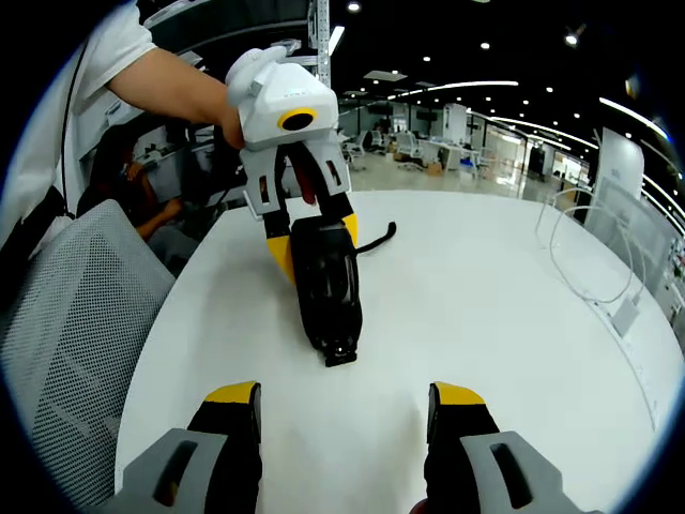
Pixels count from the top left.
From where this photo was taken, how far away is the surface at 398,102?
429.7 cm or so.

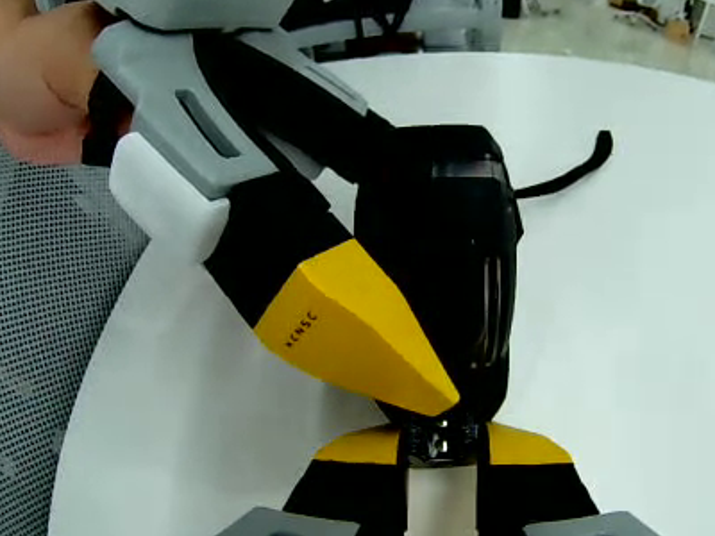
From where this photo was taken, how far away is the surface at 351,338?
7.9 cm or so.

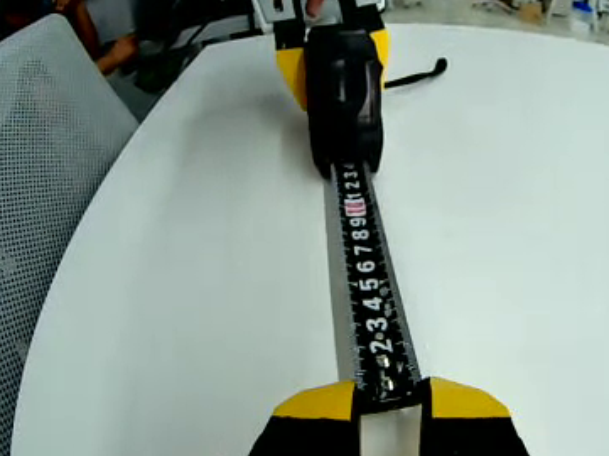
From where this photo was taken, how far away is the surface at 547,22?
282.0 cm or so.

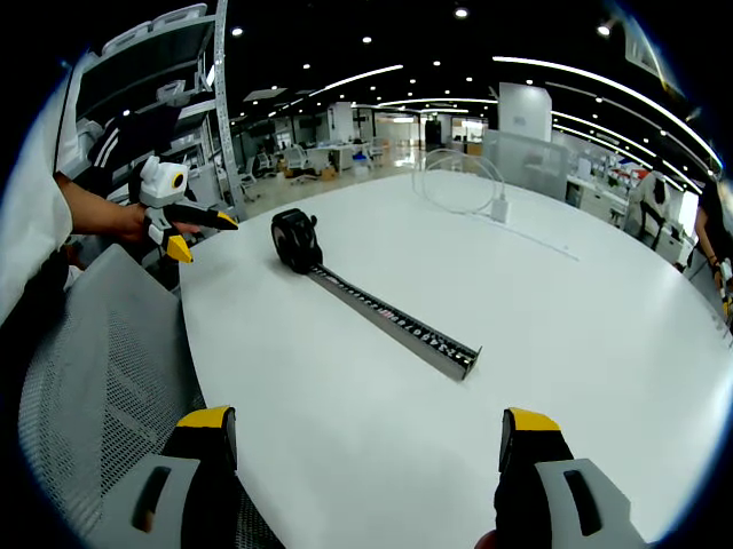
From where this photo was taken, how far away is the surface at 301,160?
422.5 cm or so.

